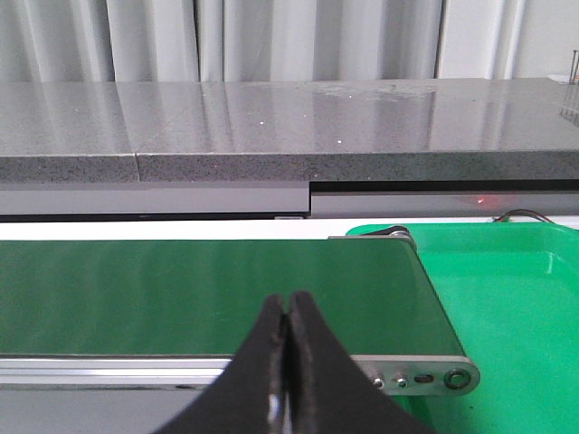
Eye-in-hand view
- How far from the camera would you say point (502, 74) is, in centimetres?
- about 111.0cm
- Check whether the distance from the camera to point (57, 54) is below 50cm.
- no
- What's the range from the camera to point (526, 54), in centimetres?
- about 109.6cm
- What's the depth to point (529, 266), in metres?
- about 0.489m
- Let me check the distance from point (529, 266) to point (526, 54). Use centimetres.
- about 81.2cm
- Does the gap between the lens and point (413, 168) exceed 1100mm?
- no
